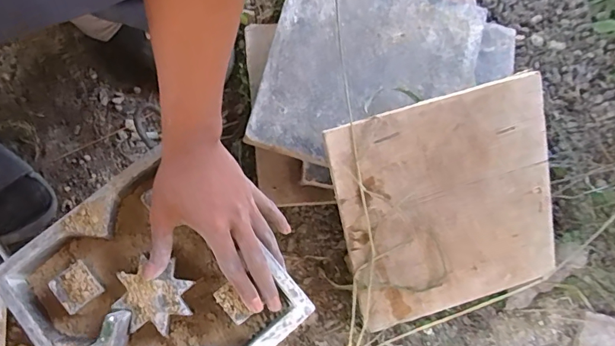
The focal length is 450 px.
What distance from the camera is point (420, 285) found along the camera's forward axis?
1.823 feet

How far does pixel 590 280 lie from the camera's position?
0.62 meters

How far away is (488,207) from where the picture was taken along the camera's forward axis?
562 mm

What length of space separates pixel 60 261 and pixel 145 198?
121 millimetres

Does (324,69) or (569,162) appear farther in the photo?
(569,162)

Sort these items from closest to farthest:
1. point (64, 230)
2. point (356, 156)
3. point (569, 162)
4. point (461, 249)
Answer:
1. point (64, 230)
2. point (356, 156)
3. point (461, 249)
4. point (569, 162)

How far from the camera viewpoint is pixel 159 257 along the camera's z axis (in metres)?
0.40

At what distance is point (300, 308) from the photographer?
425mm

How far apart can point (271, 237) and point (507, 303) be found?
342 millimetres

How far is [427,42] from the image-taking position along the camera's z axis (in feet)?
1.96

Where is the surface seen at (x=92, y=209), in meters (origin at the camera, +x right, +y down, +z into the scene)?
(-0.213, 0.036, 0.415)

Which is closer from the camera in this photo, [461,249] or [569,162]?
[461,249]

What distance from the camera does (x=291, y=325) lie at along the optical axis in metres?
0.42

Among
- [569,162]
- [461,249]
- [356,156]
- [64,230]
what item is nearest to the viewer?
[64,230]

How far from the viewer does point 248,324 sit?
0.46 metres

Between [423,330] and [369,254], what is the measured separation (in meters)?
0.14

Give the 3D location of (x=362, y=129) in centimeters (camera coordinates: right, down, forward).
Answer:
(5.5, -4.5, 50.1)

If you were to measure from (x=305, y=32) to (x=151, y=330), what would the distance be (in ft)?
1.30

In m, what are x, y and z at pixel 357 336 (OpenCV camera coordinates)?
(0.058, 0.199, 0.550)

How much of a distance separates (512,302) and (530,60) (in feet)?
1.09

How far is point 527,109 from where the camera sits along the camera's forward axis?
0.54 metres

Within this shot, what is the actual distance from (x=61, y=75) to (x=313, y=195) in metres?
0.38
